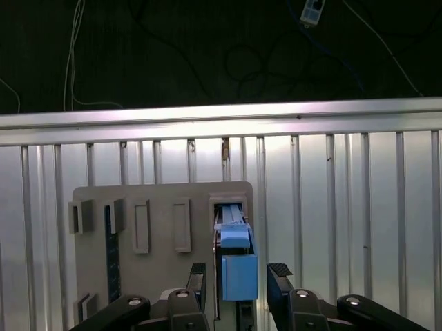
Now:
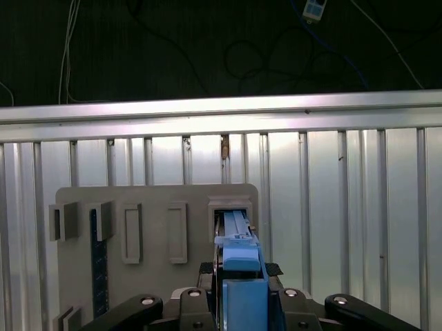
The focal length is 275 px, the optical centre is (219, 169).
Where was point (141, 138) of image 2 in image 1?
[151, 141]
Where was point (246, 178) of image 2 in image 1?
[245, 176]
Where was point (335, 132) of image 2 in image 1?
[324, 135]
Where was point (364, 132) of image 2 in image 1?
[350, 135]
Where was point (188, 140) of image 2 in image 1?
[192, 142]
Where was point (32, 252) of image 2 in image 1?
[53, 243]
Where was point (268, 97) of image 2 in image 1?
[264, 105]
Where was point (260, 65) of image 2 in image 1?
[259, 68]
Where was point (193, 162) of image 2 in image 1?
[196, 162]
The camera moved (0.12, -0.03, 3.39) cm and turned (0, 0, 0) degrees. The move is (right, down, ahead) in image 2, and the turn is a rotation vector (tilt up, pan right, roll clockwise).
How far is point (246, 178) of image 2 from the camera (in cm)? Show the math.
Match in image 1: (245, 176)
Lens distortion: small
With the camera's turn undone = (245, 176) rotated by (0, 0, 0) degrees = (245, 176)
Shift in y = 176 - 178 = -2 px, too small to triangulate
Depth by eye: about 28.2 cm
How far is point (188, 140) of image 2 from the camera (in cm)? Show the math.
Match in image 1: (192, 142)
Lens distortion: small
With the camera's turn undone = (192, 142) rotated by (0, 0, 0) degrees = (192, 142)
Shift in x = 192 - 188 = 4 px, too small to triangulate
Depth by eye: about 28.5 cm
